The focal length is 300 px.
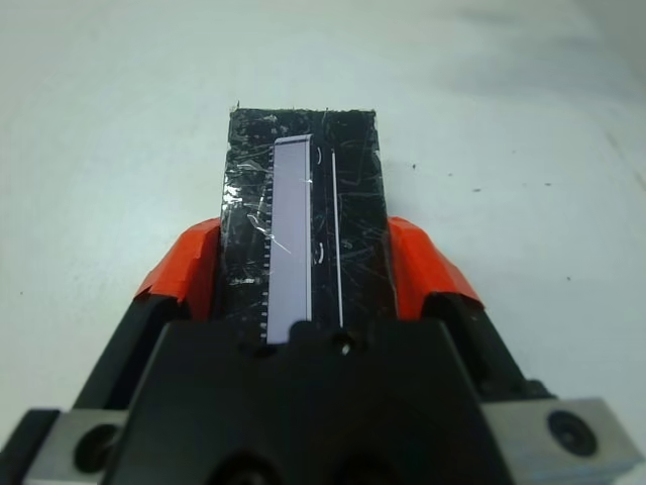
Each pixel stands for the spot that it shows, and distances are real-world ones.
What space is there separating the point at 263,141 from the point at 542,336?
14.7 centimetres

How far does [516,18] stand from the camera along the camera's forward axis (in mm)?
226

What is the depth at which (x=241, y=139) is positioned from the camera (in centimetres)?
12.3

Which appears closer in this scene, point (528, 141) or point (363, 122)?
point (363, 122)

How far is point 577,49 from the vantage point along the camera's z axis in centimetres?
21.6

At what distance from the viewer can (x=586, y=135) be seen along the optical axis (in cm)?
18.0

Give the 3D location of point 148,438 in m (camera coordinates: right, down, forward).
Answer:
(-0.023, 0.027, 0.044)

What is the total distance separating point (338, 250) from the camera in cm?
10.7

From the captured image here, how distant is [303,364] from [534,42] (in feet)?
0.95

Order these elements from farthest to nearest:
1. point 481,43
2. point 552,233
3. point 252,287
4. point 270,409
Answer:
point 481,43 → point 552,233 → point 252,287 → point 270,409

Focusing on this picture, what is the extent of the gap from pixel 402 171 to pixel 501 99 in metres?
0.09

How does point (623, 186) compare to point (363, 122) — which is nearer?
point (363, 122)

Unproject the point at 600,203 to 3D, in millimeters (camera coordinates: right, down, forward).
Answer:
(161, -27, 161)

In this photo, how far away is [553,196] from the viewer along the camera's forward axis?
0.16 metres

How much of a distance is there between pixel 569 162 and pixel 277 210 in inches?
6.96

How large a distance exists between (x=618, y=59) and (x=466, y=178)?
0.19 meters

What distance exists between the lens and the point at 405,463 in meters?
0.04

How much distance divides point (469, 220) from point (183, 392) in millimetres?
154

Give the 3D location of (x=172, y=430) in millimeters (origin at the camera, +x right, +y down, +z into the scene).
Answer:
(-19, 26, 45)

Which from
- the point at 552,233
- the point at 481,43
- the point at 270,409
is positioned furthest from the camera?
the point at 481,43

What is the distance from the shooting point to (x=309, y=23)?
216 mm

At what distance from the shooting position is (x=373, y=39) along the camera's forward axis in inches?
8.26

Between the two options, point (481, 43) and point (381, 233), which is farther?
point (481, 43)
